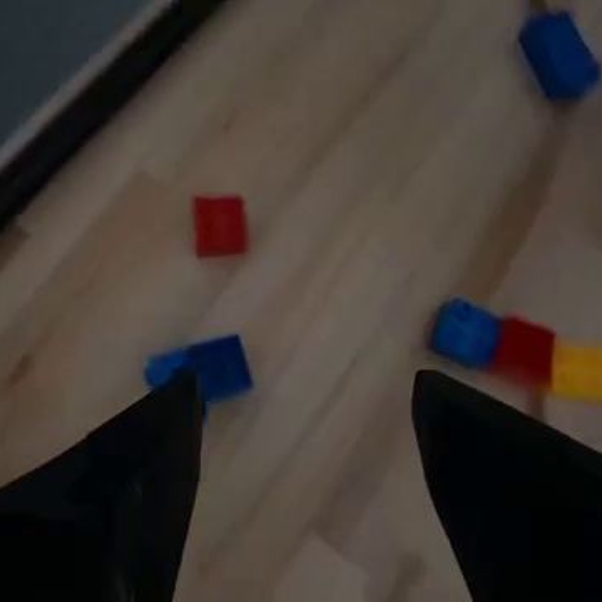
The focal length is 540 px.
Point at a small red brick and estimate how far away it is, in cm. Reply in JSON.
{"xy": [219, 209], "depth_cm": 33.0}
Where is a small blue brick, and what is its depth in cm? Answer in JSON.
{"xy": [465, 336], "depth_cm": 32.1}
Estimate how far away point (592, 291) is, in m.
0.361
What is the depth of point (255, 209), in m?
0.354
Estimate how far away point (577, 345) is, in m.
0.327
